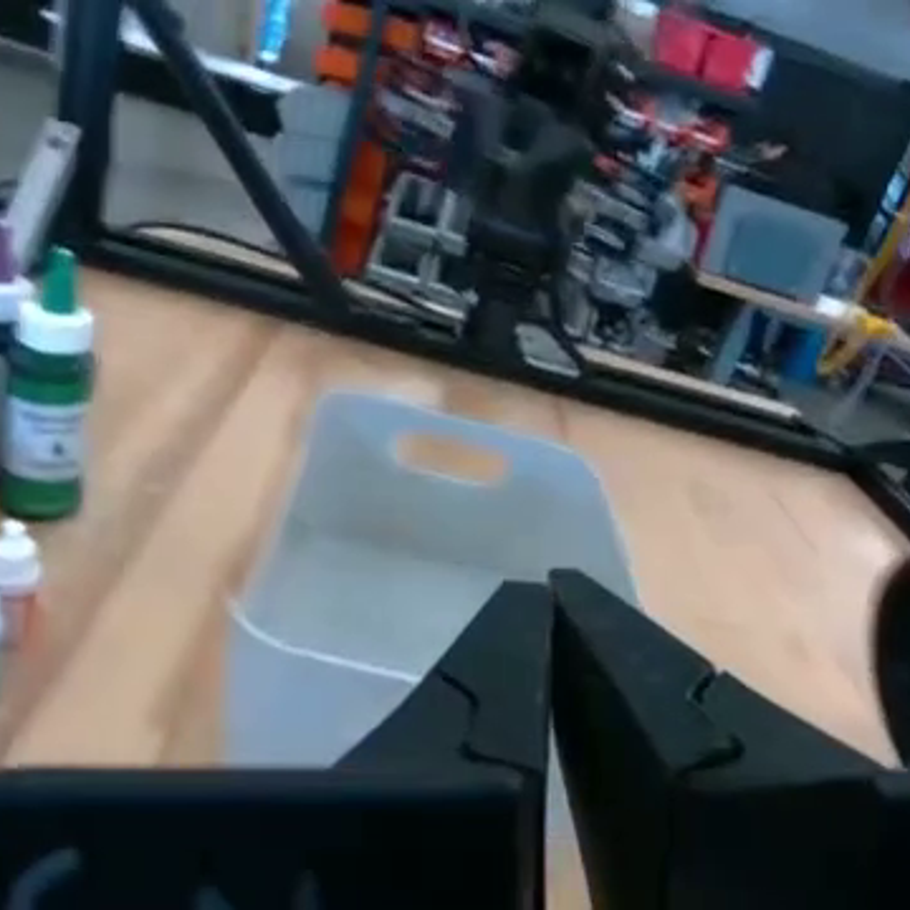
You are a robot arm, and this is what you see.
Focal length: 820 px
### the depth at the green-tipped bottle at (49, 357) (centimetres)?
The camera is separated from the green-tipped bottle at (49, 357) by 33.4 cm.

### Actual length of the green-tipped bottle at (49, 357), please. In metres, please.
The estimated length of the green-tipped bottle at (49, 357) is 0.120 m.

